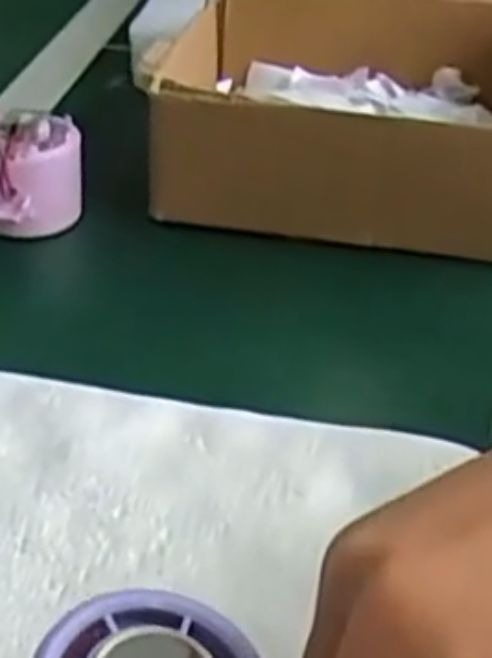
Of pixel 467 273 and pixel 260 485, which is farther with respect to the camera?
pixel 467 273

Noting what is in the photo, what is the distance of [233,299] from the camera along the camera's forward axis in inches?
21.40

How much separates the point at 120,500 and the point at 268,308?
0.187m

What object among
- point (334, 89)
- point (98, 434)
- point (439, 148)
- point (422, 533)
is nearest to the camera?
point (422, 533)

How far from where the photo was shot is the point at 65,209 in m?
0.546

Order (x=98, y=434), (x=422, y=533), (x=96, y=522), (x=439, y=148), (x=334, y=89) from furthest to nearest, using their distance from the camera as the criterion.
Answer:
(x=334, y=89) → (x=439, y=148) → (x=98, y=434) → (x=96, y=522) → (x=422, y=533)

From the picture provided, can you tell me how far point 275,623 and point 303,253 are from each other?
0.248 m

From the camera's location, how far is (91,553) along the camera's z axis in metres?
0.354

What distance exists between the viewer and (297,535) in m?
0.364

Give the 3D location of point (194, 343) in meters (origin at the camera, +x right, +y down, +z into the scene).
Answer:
(-0.026, 0.007, 0.538)

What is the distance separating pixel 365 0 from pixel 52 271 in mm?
275

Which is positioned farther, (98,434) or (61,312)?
(61,312)

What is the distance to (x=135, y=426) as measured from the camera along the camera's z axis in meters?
0.412

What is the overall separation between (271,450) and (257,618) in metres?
0.077

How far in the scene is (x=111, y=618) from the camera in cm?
25.7

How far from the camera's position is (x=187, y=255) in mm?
552

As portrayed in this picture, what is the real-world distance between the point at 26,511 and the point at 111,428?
52 mm

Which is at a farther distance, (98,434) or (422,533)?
(98,434)

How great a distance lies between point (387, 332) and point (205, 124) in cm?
13.2

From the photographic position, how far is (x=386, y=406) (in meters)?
0.520

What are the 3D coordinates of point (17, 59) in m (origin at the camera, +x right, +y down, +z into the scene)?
(-0.266, -0.314, 1.227)

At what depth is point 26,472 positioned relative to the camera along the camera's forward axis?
1.254 feet

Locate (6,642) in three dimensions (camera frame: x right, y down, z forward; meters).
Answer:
(-0.071, 0.092, 0.324)
